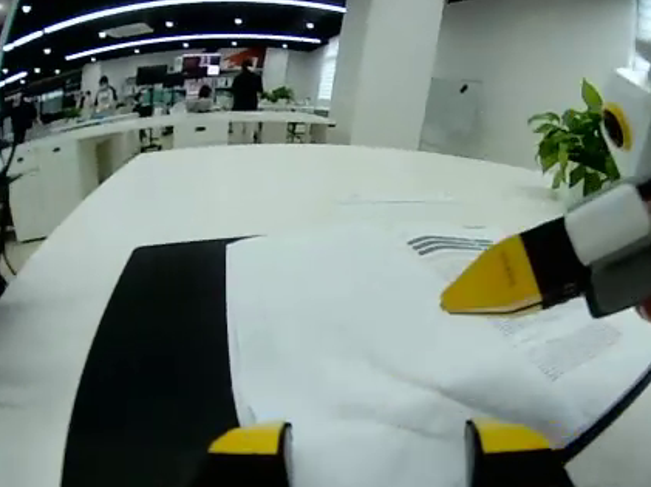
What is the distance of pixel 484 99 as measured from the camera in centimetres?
284.8

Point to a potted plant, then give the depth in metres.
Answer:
(579, 144), 0.632 metres

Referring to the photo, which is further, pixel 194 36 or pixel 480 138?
pixel 194 36

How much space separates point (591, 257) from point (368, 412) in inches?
5.11

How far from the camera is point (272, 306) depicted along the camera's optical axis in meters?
0.237

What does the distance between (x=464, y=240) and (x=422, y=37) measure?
9.623 ft

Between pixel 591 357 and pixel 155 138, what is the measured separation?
603.4cm

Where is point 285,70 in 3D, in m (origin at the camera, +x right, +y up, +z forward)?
(-1.001, 3.772, 6.374)

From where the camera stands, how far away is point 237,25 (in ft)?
17.591

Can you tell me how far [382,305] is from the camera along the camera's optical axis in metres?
0.241

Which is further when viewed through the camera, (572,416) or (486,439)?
(572,416)

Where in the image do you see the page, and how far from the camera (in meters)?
(359, 354), 0.194 meters

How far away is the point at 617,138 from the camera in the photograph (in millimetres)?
115

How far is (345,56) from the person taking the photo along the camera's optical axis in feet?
8.926

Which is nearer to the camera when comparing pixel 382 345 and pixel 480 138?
pixel 382 345

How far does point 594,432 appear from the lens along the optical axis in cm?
12.4

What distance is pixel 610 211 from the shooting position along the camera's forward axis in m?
0.080

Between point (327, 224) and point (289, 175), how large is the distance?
0.863 ft

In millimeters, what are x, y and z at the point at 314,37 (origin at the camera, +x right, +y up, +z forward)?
(-406, 4343, 5899)
